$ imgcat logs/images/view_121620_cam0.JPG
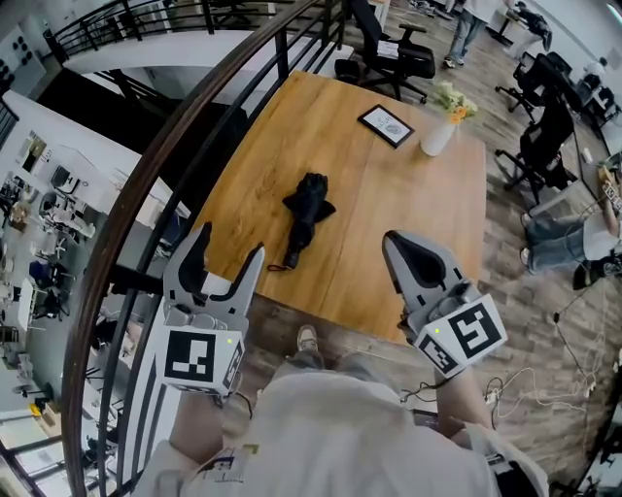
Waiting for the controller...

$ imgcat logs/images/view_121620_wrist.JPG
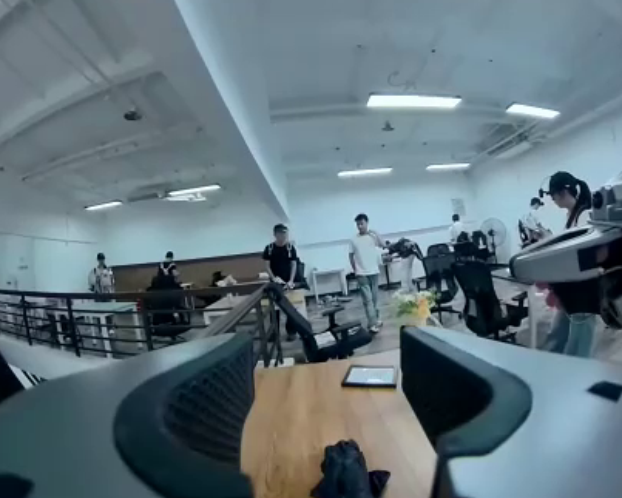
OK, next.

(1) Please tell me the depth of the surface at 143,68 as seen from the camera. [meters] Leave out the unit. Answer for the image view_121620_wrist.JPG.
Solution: 1.88
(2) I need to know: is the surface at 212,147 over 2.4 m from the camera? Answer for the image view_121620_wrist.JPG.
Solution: Yes.
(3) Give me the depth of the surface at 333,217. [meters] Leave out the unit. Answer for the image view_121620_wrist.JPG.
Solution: 5.80
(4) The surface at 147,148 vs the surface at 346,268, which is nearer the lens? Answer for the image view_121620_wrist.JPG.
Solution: surface at 147,148
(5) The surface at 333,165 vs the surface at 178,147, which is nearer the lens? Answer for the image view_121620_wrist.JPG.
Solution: surface at 178,147
